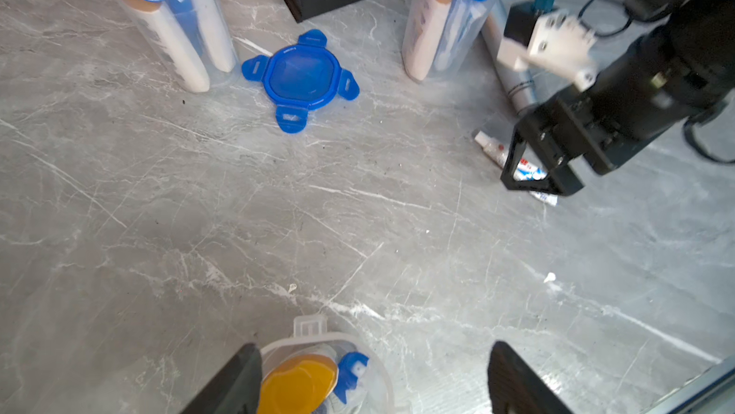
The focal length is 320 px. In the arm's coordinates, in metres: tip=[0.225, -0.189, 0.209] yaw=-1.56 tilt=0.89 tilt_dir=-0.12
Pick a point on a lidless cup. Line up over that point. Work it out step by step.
Lidless cup: pixel (387, 387)
Spot straight below the gripper: (343, 338)
Gap right in the picture ~ 0.036 m
Gap up in the picture ~ -0.033 m
Picture right, in the arm's axes = (cos(yaw), sin(yaw)) = (cos(-1.56), sin(-1.56)) = (0.011, -1.000)
Picture up, in the arm's axes = (-sin(yaw), cos(yaw)) = (1.000, 0.011)
Move = gap right * picture right + gap up * picture up = 0.036 * (0.011, -1.000) + (-0.033) * (1.000, 0.011) = (-0.033, -0.036) m
New position = tip + move = (0.225, -0.189) + (-0.033, -0.036) = (0.192, -0.225) m
Distance to move = sqrt((-0.033)**2 + (-0.036)**2) = 0.049 m
Lined up already (within 0.02 m)? 0.049 >= 0.02, so no
